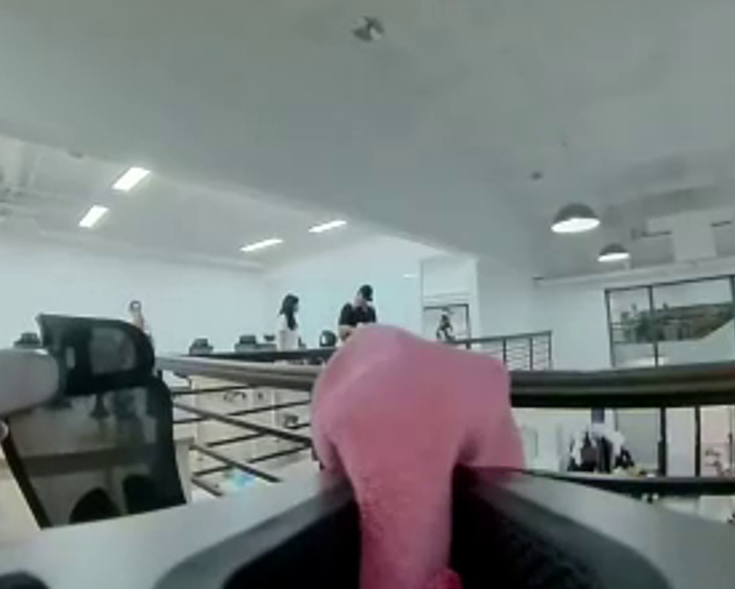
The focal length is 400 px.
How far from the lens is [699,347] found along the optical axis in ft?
18.691

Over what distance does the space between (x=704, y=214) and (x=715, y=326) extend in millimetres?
2144

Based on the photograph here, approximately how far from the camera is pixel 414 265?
6.144 m

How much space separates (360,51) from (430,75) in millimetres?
745

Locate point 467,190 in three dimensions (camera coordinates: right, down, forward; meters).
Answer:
(1.268, -1.335, 4.923)

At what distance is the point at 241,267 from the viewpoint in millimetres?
7047

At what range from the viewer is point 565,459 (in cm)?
744.8

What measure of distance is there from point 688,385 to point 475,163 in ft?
16.018

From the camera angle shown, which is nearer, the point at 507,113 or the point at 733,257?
the point at 507,113

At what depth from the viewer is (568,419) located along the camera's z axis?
25.247 feet

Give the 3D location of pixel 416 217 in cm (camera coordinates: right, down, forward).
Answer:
(53.0, -84.3, 429.4)

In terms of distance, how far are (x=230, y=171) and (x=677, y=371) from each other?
284.0 centimetres

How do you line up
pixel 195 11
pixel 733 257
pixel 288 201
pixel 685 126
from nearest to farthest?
pixel 195 11 → pixel 288 201 → pixel 685 126 → pixel 733 257

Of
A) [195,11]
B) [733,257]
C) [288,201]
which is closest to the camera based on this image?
[195,11]

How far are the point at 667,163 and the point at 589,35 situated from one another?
118.02 inches

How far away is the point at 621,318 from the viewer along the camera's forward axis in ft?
20.678

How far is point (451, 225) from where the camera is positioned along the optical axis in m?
4.758

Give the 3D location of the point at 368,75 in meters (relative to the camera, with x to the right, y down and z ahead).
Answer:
(-0.024, -2.081, 3.532)

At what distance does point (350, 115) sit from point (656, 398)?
11.243ft

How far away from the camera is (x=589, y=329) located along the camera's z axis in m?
6.480

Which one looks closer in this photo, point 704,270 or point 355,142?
point 355,142

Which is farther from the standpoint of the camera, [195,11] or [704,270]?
[704,270]

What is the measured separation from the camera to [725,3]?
6.769 feet
